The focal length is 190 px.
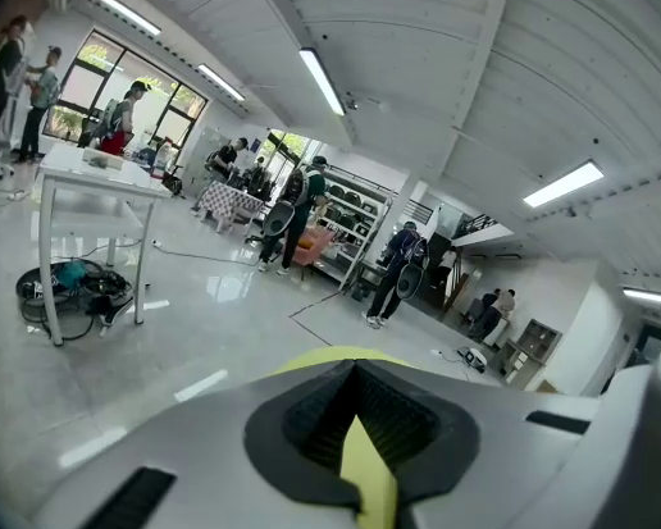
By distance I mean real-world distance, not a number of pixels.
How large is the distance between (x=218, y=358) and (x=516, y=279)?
566.7 centimetres

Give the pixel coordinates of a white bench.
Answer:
(96, 183)

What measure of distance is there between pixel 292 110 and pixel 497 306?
6005 mm

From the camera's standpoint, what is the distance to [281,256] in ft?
10.87

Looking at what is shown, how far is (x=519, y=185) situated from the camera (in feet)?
6.17

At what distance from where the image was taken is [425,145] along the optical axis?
2.52 meters

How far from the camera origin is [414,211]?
229.80 inches

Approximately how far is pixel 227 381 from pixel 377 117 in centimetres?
353.2

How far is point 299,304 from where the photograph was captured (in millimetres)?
2160

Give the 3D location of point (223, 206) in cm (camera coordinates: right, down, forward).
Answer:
(-170.5, -90.8, 284.0)

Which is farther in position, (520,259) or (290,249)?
(520,259)

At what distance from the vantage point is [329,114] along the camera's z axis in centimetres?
299.8

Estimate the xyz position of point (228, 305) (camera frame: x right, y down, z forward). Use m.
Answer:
(-0.858, 0.340, 1.527)

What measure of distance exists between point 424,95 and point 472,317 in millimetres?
4350

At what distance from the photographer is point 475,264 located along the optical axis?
5281mm

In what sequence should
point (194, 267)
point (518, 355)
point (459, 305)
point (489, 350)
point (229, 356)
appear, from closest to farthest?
1. point (229, 356)
2. point (194, 267)
3. point (518, 355)
4. point (489, 350)
5. point (459, 305)

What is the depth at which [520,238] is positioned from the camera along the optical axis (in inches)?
112.38
